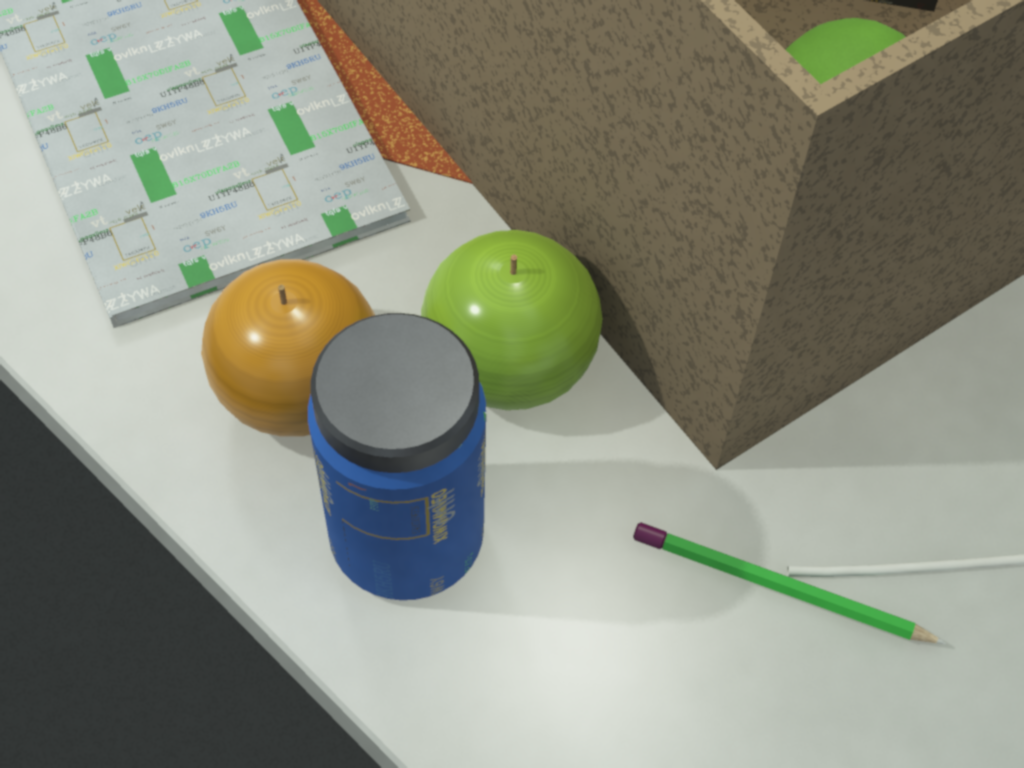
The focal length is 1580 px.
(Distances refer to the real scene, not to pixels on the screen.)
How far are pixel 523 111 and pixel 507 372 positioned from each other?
10.7 centimetres

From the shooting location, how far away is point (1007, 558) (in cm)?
62.7

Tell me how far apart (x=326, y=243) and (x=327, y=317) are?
9.9cm

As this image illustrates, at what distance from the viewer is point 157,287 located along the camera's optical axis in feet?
2.223

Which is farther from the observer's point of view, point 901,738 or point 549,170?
point 549,170

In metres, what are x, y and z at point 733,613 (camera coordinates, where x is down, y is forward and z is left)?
(0.089, 0.616, -0.086)

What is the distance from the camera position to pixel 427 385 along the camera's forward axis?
0.528 metres

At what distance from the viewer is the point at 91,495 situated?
54.95 inches

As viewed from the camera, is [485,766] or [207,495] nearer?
[485,766]

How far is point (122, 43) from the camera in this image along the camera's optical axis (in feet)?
2.457

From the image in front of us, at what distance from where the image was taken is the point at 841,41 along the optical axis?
0.667 meters

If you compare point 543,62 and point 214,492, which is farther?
point 214,492

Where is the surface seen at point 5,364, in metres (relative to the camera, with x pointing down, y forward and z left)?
(-0.008, 0.668, 0.214)

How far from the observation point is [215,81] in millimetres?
738

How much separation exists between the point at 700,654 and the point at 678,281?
143 millimetres

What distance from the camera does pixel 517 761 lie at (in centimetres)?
58.4

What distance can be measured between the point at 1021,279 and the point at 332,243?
30.6 centimetres

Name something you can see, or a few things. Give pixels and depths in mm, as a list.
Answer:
- pencil (782, 584): 615 mm
